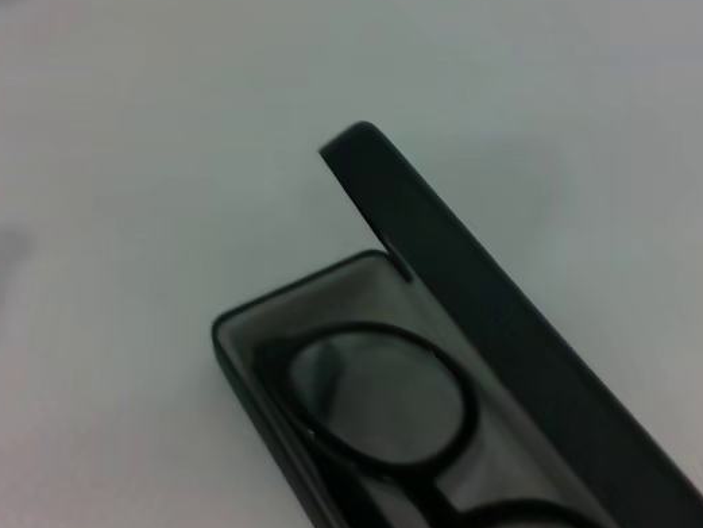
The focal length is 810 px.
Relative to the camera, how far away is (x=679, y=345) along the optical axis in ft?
0.912

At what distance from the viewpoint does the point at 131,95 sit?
32.9cm

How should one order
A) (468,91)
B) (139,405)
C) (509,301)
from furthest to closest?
(468,91) → (139,405) → (509,301)

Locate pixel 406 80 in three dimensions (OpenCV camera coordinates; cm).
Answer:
(2.3, -7.7, 34.7)

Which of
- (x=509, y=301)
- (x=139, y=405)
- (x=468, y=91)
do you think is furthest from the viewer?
(x=468, y=91)

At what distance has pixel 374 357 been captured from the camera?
10.22 inches

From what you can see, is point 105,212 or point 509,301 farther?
point 105,212

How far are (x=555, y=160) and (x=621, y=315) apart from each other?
74 mm

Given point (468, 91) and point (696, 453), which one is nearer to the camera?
point (696, 453)

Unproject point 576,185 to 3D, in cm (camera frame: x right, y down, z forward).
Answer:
(8.8, -3.0, 31.9)

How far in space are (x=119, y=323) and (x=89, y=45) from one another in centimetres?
13.9

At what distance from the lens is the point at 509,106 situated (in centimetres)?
34.3

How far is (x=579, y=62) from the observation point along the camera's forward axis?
0.362 metres

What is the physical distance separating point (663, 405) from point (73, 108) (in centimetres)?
24.1

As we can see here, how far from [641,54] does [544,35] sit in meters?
0.044

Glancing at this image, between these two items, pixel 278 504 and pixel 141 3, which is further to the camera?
pixel 141 3

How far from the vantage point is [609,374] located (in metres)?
0.268

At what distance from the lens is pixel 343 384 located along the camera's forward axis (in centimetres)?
25.3

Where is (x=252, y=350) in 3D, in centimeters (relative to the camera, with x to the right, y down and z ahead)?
(-3.1, 2.7, 25.8)

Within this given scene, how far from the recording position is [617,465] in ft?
0.572

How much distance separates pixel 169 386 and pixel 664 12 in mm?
289

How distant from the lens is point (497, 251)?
0.971 ft

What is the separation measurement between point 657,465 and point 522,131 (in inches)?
7.42
